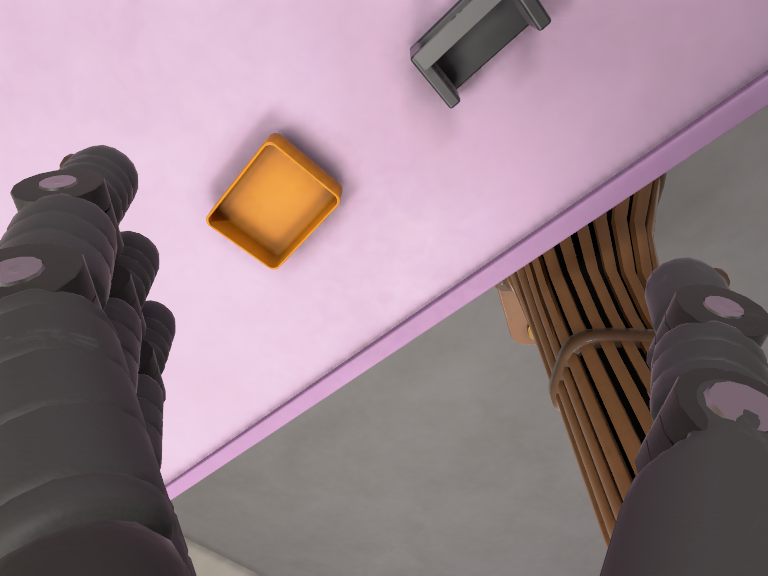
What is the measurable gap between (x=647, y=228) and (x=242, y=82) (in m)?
0.93

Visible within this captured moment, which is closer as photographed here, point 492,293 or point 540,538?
point 492,293

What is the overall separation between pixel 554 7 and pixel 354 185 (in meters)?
0.26

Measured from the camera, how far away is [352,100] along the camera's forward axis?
51.5cm

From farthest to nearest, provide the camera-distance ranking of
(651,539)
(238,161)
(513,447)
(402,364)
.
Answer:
(513,447) > (402,364) > (238,161) > (651,539)

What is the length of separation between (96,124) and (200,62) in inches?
5.57

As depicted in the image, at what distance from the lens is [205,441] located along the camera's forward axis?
2.746 ft

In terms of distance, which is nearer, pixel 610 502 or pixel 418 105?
pixel 418 105

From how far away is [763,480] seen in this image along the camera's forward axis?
2.84 inches

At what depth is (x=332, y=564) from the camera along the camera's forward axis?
2685mm

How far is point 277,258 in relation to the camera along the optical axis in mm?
612

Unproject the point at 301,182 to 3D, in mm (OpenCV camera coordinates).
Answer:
(-94, -120, 565)

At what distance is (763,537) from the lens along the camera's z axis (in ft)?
0.21

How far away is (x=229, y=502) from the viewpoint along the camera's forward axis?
237.8 cm

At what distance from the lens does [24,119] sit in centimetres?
53.6

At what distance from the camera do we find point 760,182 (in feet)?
4.60

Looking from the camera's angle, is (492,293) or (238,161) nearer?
(238,161)

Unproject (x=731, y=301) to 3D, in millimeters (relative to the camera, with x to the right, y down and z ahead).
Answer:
(78, 3, 112)

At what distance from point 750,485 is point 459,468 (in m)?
2.26

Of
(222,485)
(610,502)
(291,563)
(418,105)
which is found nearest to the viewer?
(418,105)

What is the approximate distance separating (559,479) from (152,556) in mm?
2449

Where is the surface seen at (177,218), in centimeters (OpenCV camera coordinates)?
(-24.9, -8.4, 59.9)

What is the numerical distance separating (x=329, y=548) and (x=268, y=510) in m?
0.43
